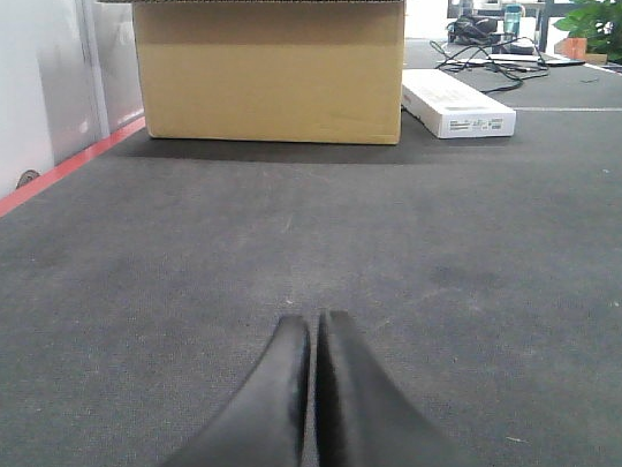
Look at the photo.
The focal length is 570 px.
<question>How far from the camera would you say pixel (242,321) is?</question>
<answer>47.4 cm</answer>
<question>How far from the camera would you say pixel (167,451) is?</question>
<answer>34.4 cm</answer>
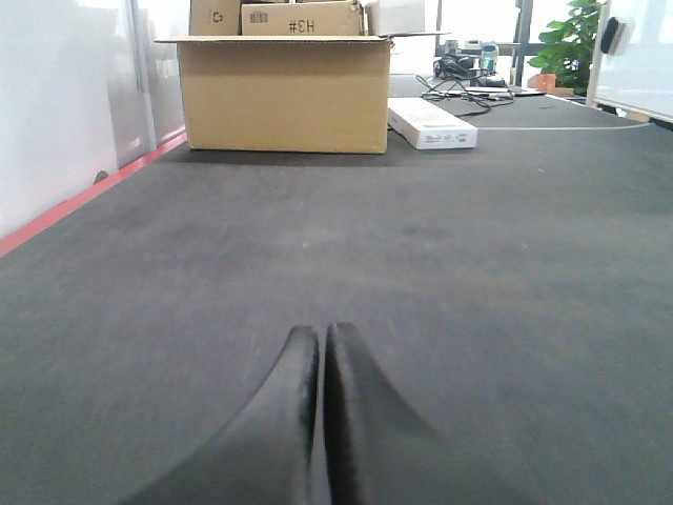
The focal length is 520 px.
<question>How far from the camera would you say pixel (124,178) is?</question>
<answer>98.1 cm</answer>
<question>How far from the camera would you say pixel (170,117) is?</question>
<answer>142.0 cm</answer>
